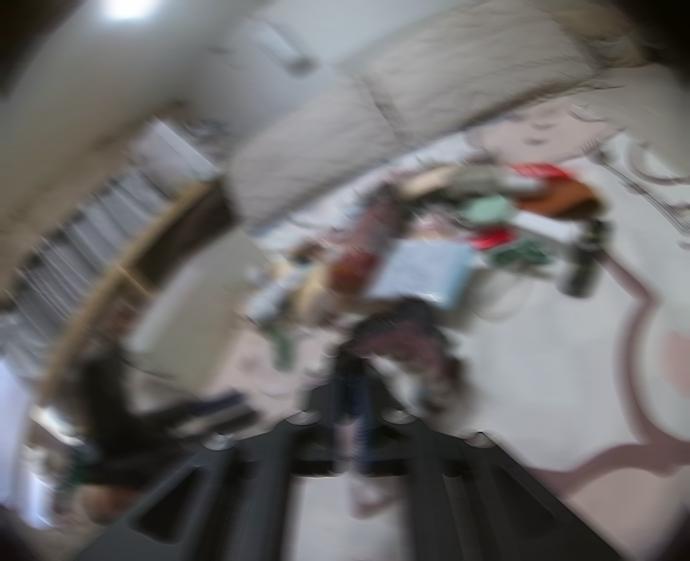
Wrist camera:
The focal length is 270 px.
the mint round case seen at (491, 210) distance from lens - 8.3 in.
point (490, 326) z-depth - 6.3 in.
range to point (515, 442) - 3.9 in.
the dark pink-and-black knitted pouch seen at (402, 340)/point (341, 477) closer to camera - The dark pink-and-black knitted pouch seen at (402, 340).
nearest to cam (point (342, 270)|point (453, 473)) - Point (453, 473).
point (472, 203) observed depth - 9.3 in.
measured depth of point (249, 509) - 1.6 in.
